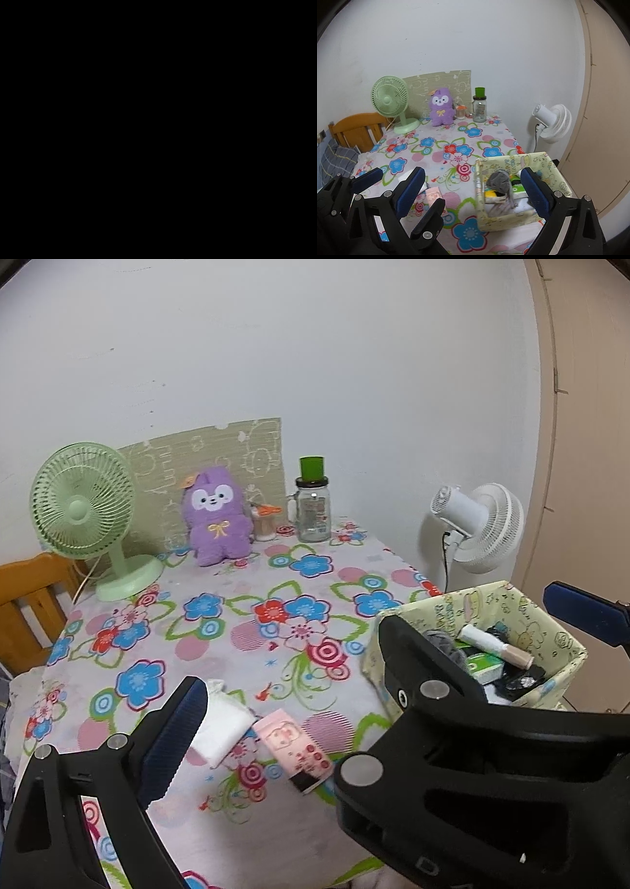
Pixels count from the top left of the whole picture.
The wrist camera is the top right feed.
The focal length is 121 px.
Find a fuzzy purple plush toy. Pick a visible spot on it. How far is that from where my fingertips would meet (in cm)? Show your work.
Where the fingertips would meet: at (473, 167), depth: about 12.9 cm
Fuzzy purple plush toy: at (441, 107), depth: about 61.7 cm
Ahead = object depth - fingertip depth = 61.7 - 12.9 = 48.8 cm
Right of the fingertips: about -16.4 cm
Down from the fingertips: about -17.9 cm
Total distance = sqrt(ahead^2 + right^2 + down^2) = sqrt(48.8^2 + (-16.4)^2 + (-17.9)^2) = 54.5 cm
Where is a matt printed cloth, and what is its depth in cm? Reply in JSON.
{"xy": [434, 141], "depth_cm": 51.4}
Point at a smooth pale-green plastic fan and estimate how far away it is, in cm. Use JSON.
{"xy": [390, 100], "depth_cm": 44.6}
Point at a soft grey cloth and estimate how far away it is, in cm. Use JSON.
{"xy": [500, 181], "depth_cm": 24.7}
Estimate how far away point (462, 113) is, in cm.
69.4
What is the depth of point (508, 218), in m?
0.150
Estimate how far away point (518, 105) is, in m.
0.788
